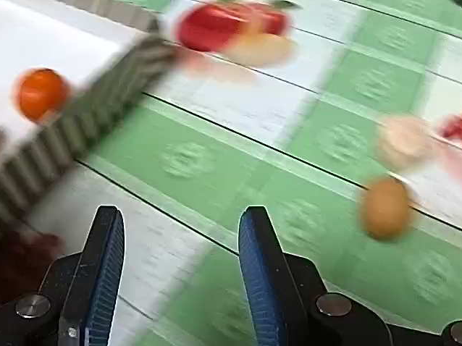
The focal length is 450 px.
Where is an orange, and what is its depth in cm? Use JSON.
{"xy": [43, 92], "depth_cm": 24.4}
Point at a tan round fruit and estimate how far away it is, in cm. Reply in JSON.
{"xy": [385, 213], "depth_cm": 17.0}
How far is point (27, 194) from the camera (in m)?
0.22
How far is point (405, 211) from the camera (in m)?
0.17
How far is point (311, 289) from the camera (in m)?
0.09
